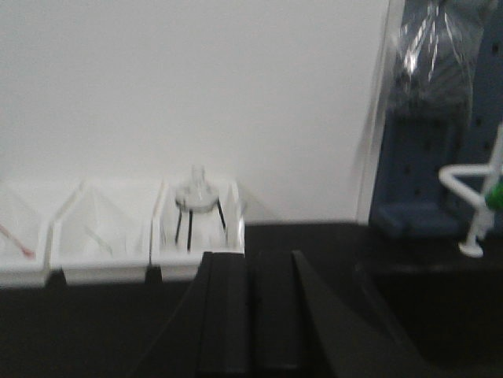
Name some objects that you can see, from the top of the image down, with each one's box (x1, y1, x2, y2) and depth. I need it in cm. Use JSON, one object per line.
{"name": "clear plastic bag", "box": [388, 0, 497, 120], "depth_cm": 73.6}
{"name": "white pipe stand", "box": [439, 122, 503, 258], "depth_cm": 74.9}
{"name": "white plastic bin", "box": [152, 178, 244, 280], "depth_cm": 63.9}
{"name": "white plastic bin", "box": [50, 180, 161, 284], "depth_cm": 75.6}
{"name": "white plastic bin", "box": [0, 181, 79, 287], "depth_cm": 77.6}
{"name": "green object", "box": [485, 183, 503, 211], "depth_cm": 52.6}

